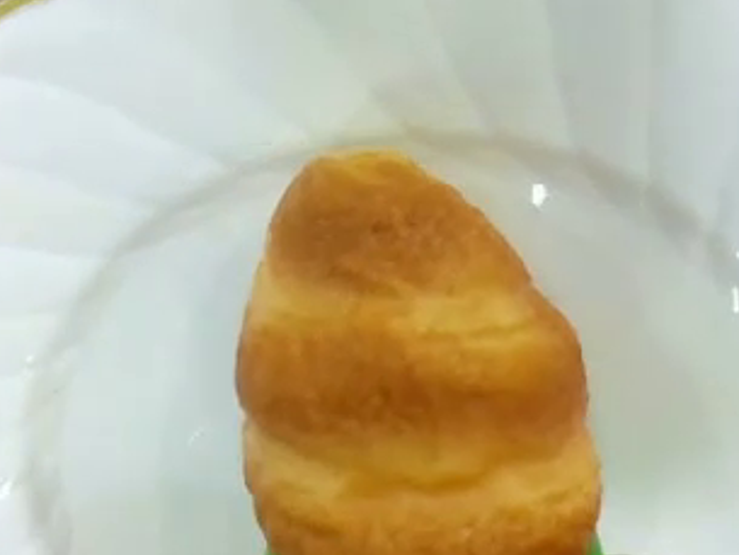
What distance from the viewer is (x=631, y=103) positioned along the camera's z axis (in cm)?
11.8

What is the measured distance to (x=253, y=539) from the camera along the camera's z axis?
0.504ft

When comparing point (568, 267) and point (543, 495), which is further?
point (568, 267)

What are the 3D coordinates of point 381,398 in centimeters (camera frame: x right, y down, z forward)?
(0.1, 1.4, 9.9)

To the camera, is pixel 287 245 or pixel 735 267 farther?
pixel 735 267

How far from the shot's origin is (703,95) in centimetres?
11.6

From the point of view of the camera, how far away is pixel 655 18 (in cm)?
11.1

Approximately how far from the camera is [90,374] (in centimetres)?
13.7

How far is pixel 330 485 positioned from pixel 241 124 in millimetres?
51

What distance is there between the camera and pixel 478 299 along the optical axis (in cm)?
10.1

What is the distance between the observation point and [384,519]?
0.099 metres

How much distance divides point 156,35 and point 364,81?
0.096 feet

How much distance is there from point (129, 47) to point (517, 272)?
6.0cm

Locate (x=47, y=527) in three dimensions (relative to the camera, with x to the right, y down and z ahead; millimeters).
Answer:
(-60, 46, 150)

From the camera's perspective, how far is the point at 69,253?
4.99 inches

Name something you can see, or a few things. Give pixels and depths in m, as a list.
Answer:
- croissant (415, 408): 0.099 m

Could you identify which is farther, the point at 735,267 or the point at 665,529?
the point at 665,529
